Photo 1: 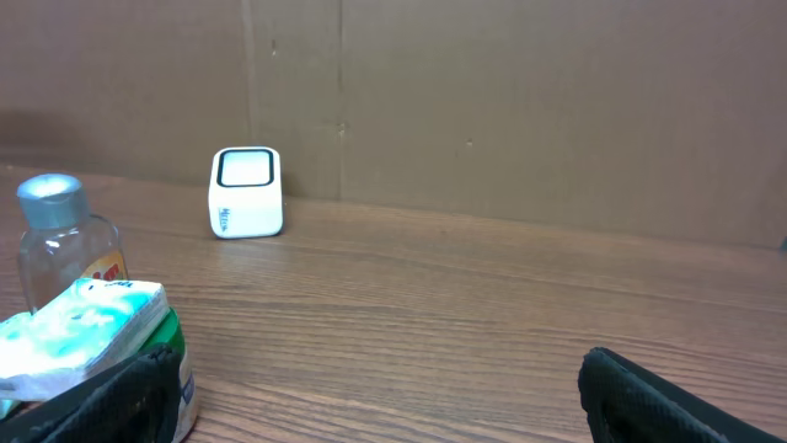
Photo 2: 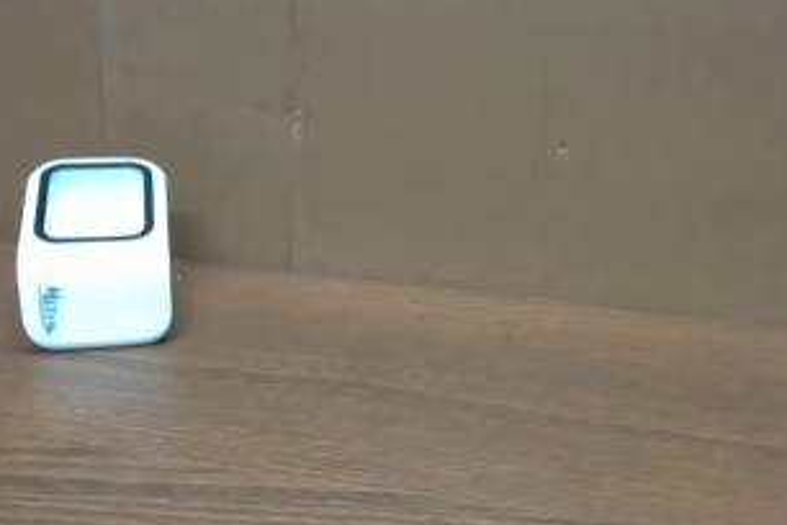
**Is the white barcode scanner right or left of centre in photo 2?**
left

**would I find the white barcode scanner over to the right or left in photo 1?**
left

